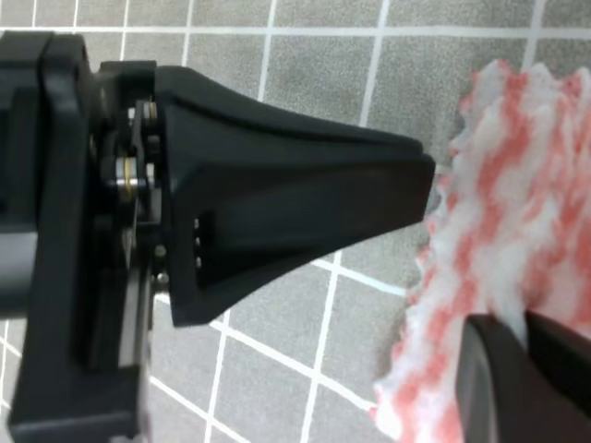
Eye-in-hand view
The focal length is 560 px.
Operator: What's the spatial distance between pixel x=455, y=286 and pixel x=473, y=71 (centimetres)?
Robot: The distance is about 6.3 cm.
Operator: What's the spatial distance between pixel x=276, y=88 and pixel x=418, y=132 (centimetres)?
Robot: The distance is about 6.4 cm.
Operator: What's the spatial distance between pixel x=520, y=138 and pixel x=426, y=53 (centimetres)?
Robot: The distance is about 4.4 cm.
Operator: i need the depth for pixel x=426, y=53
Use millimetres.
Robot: About 174 mm from the camera.
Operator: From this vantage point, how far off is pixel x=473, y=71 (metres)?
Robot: Looks like 0.165 m.
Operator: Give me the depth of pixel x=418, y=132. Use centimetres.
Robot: I'd estimate 17.6 cm.
